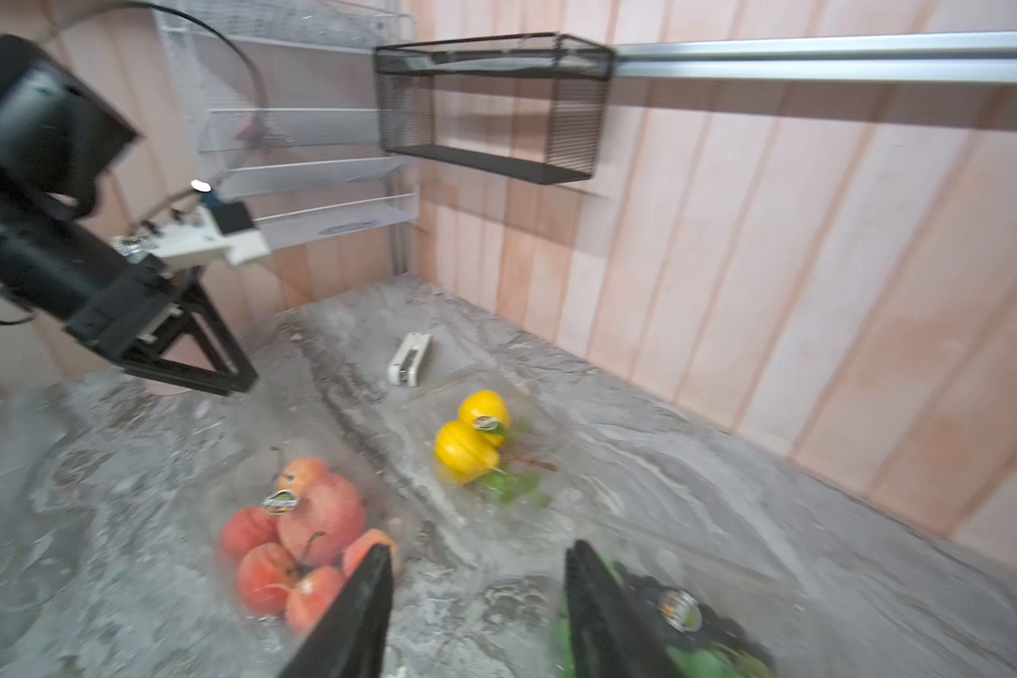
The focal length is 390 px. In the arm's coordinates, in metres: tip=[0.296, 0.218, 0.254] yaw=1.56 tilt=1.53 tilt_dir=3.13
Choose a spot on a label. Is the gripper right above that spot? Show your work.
Label: pixel (278, 501)
Spot straight below the gripper: below the picture
Offset right in the picture ≈ -0.179 m
Offset up in the picture ≈ 0.184 m
Picture right, in the arm's axes = (cos(yaw), sin(yaw)) = (cos(1.56), sin(1.56)) = (0.011, 1.000)
Picture up, in the arm's axes = (-sin(yaw), cos(yaw)) = (-1.000, 0.011)
Move = offset right × picture right + offset up × picture up = -0.179 × (0.011, 1.000) + 0.184 × (-1.000, 0.011) = (-0.186, -0.177) m
Goal = tip + move = (0.296, 0.218) + (-0.186, -0.177) = (0.110, 0.041) m
Distance to move = √((-0.186)² + (-0.177)²) = 0.257 m
Lined up (within 0.02 m)? 0.257 ≥ 0.02, so no
